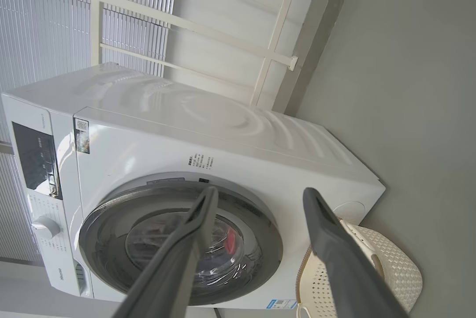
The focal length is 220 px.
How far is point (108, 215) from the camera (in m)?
0.439
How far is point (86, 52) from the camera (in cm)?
121.1
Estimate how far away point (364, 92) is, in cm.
74.3
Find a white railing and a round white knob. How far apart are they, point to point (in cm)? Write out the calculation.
White railing: pixel (268, 52), depth ≈ 120.2 cm
Round white knob: pixel (44, 225), depth ≈ 47.8 cm
Offset across the image ≈ 98.8 cm
Depth offset = 120.2 - 47.8 = 72.4 cm
Total distance = √(offset across the image² + depth offset²) = √(98.8² + 72.4²) = 122.5 cm
